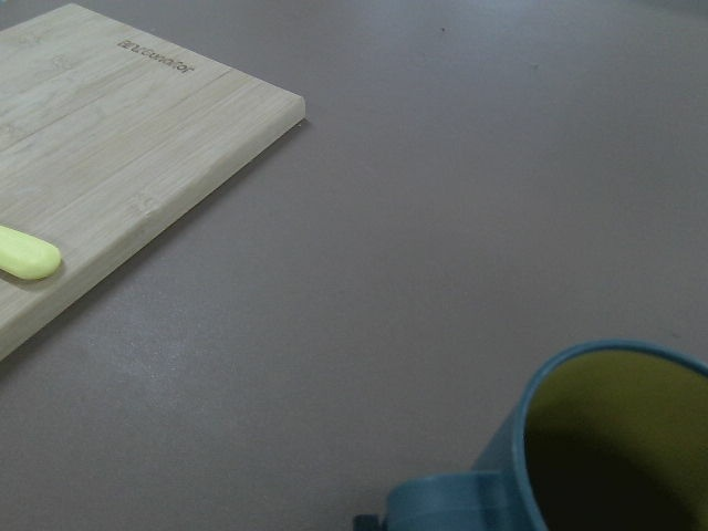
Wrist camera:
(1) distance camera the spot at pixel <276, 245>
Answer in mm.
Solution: The spot at pixel <276, 245> sits 294 millimetres from the camera.
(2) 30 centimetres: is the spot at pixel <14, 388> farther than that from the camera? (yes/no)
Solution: No.
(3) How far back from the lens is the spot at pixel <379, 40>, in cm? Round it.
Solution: The estimated depth of the spot at pixel <379, 40> from the camera is 46 centimetres.
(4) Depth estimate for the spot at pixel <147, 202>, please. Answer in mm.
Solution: Looking through the camera, the spot at pixel <147, 202> is about 284 millimetres away.
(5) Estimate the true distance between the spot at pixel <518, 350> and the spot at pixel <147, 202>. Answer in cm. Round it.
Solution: The segment joining the spot at pixel <518, 350> and the spot at pixel <147, 202> has a length of 21 centimetres.
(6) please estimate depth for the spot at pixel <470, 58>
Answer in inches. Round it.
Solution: In this image, the depth of the spot at pixel <470, 58> is roughly 18 inches.
